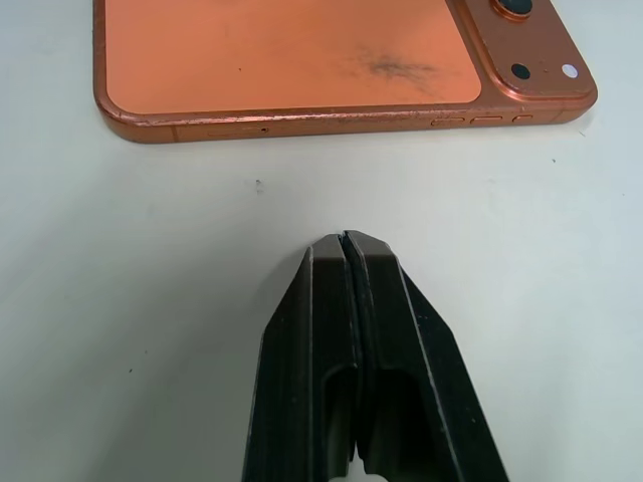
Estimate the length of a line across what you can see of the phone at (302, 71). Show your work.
Real size ~ 15.3 cm
Edge pixels: (94, 71), (588, 71)
Size in pixels = 588 - 94 = 494 px
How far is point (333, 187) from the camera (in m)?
0.109
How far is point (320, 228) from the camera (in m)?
0.104
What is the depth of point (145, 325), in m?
0.090
